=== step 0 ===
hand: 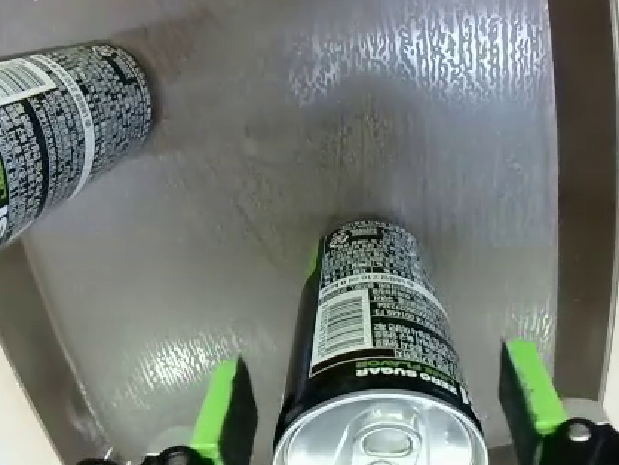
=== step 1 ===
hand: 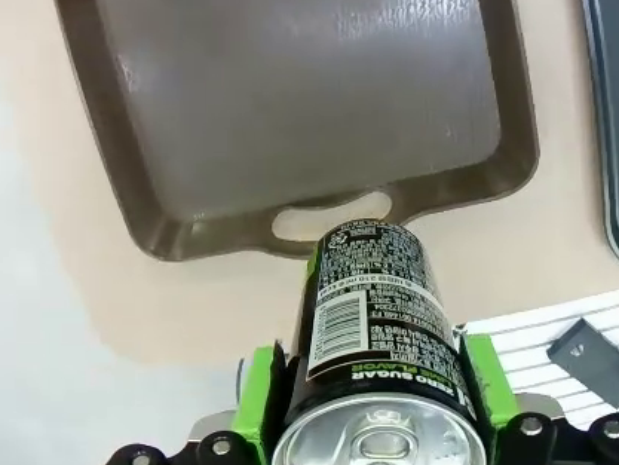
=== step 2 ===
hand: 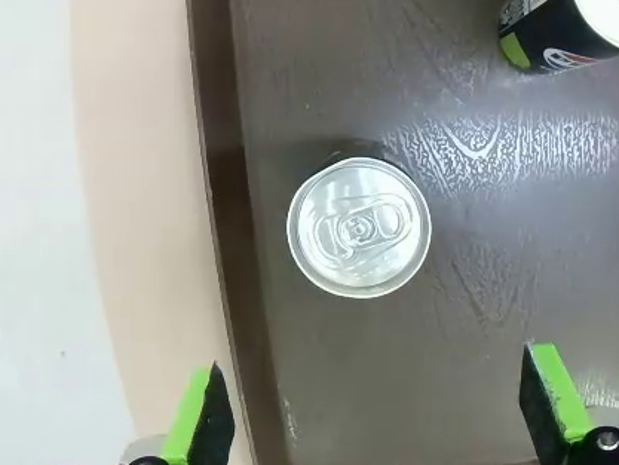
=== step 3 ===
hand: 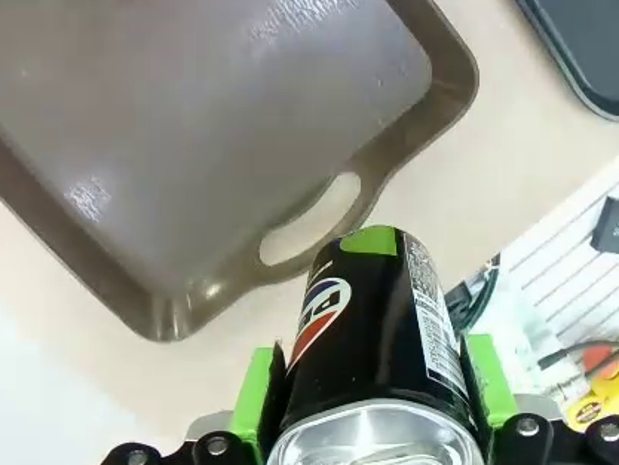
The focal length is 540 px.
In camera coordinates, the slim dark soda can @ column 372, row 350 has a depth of twelve centimetres.
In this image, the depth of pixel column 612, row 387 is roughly fifty-seven centimetres.
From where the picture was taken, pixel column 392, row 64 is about thirty-two centimetres away.
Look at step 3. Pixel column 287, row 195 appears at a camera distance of thirty-five centimetres.
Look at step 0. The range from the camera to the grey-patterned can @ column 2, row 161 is eleven centimetres.
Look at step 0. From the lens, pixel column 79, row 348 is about twenty-six centimetres away.
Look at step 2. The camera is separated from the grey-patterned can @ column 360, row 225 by nineteen centimetres.
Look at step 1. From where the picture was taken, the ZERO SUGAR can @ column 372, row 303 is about fifteen centimetres away.
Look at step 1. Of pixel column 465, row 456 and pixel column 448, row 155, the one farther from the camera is pixel column 448, row 155.
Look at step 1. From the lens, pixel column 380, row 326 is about thirteen centimetres away.
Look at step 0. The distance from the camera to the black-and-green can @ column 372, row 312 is fourteen centimetres.
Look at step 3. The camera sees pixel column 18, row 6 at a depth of twenty-nine centimetres.
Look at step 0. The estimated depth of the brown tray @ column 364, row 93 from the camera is twenty centimetres.
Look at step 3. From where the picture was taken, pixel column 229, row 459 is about ten centimetres away.
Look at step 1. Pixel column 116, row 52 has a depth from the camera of thirty-five centimetres.
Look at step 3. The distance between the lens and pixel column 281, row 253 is thirty-six centimetres.
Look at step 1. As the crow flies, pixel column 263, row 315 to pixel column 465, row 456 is thirty-three centimetres.
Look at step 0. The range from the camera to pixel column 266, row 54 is twenty centimetres.
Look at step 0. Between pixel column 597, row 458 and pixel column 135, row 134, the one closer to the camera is pixel column 597, row 458.
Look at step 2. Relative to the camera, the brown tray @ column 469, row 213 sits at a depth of thirty centimetres.
